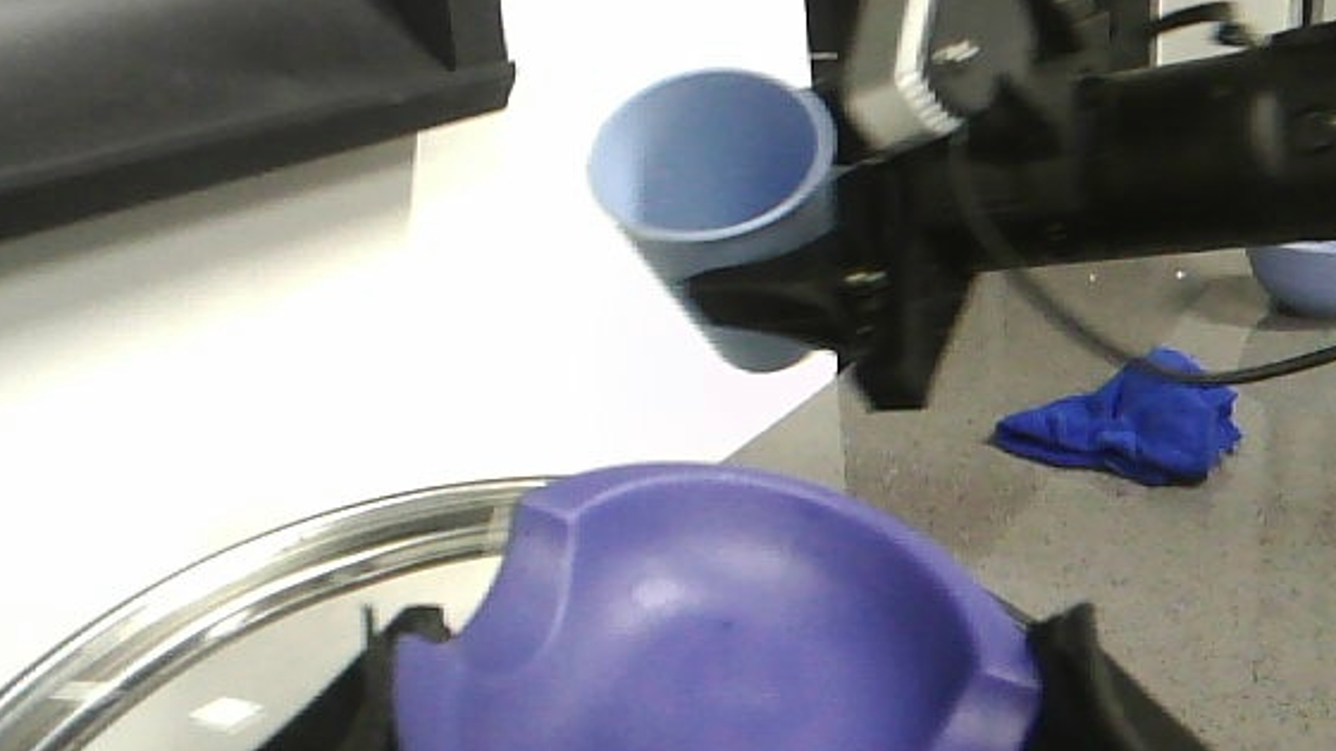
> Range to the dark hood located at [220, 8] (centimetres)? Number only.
47
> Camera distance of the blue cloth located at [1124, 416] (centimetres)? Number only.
82
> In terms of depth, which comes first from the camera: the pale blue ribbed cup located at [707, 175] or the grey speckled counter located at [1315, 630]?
pale blue ribbed cup
